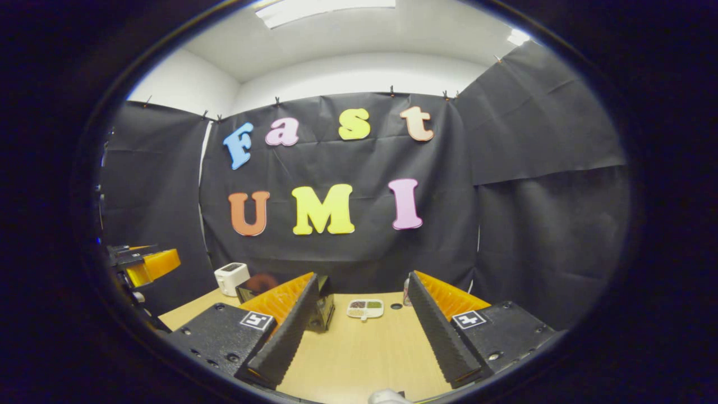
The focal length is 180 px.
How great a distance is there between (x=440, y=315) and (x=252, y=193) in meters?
1.141

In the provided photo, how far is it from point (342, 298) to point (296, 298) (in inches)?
32.70

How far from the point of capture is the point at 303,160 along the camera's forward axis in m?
0.986

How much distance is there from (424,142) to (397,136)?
168 millimetres

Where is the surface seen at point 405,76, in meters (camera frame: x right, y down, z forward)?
(0.351, -1.141, 1.009)

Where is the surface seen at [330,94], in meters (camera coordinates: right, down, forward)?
(-0.209, -0.885, 1.016)

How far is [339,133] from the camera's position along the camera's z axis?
990 mm

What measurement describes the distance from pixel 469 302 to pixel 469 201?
0.994 meters

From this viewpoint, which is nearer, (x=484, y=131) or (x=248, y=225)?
(x=484, y=131)

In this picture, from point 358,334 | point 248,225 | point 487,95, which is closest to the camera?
point 358,334

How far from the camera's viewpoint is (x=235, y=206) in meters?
0.950

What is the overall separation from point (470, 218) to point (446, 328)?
1.018 m

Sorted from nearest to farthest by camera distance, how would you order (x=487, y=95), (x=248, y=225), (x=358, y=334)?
(x=358, y=334) < (x=487, y=95) < (x=248, y=225)

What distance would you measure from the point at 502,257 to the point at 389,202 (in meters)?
0.699

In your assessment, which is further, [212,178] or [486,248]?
[212,178]

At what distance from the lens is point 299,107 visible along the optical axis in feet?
3.303

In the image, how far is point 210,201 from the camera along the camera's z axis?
3.161ft

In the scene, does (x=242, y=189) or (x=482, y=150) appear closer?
(x=482, y=150)

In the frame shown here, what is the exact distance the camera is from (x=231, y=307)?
67 mm

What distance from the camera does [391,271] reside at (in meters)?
0.924

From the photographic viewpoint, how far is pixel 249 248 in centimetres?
94.3

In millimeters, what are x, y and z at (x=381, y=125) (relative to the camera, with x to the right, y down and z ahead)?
(124, -551, 979)

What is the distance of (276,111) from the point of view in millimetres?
989
